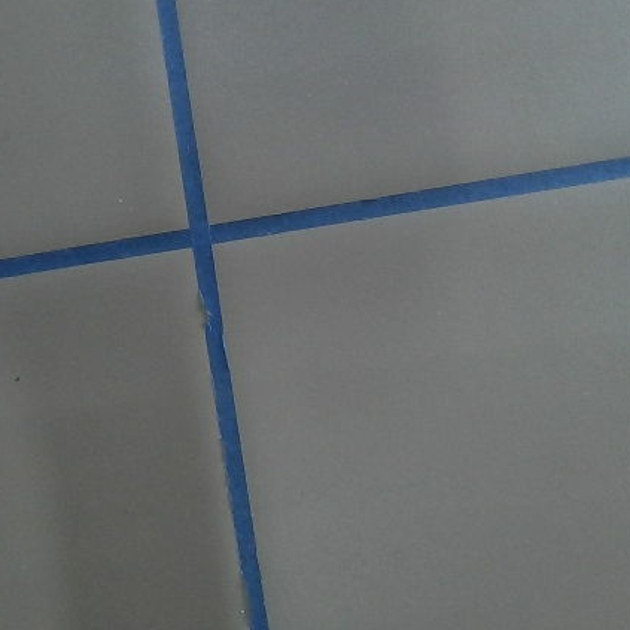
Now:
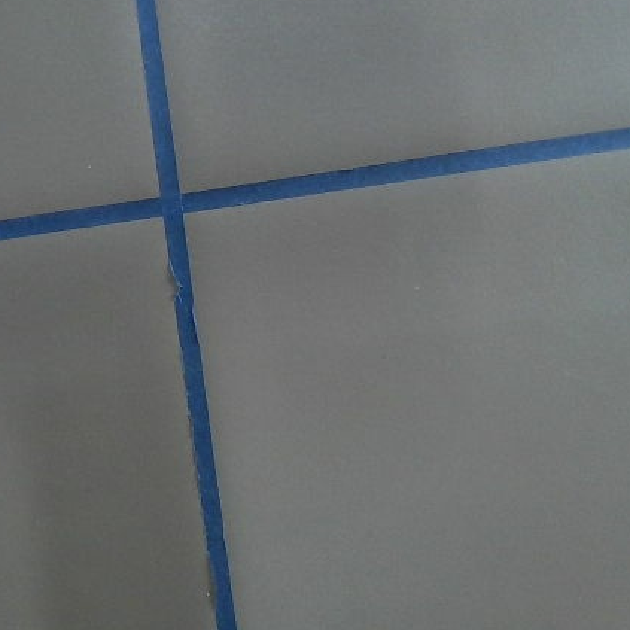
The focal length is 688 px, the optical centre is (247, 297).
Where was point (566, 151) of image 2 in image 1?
[582, 178]
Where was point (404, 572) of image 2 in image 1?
[432, 587]
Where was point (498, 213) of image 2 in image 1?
[517, 239]
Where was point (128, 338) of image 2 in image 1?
[161, 365]
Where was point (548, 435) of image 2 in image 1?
[569, 453]
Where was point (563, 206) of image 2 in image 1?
[580, 231]
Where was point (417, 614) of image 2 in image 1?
[445, 627]
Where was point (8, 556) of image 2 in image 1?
[48, 577]
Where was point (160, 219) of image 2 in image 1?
[189, 250]
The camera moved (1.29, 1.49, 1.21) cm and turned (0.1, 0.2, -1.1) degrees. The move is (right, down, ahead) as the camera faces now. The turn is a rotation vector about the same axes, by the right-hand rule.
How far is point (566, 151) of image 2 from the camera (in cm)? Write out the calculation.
Same point in image 1: (582, 178)
Lens distortion: small
Without the rotation = (582, 178) rotated by (-0.1, -0.2, 1.1) degrees = (581, 186)
Shift in y = 186 - 151 = 35 px
Pixels from centre = 186 - 297 = -111 px
Depth = (focal length * move down - pixels from centre * move ahead) / shift = (688 * 1.49 - (-111) * 1.21) / 35 = (1025.12 - (-134.31)) / 35 = 1159.43 / 35 = 33.1 cm
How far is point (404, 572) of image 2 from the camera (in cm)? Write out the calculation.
Same point in image 1: (432, 587)
Lens distortion: small
Without the rotation = (432, 587) rotated by (-0.1, -0.2, 1.1) degrees = (424, 592)
Shift in x = 424 - 404 = 20 px
Pixels from centre = 424 - 247 = 177 px
Depth = (focal length * move right - pixels from centre * move ahead) / shift = (688 * 1.29 - 177 * 1.21) / 20 = (887.52 - 214.17) / 20 = 673.35 / 20 = 33.7 cm
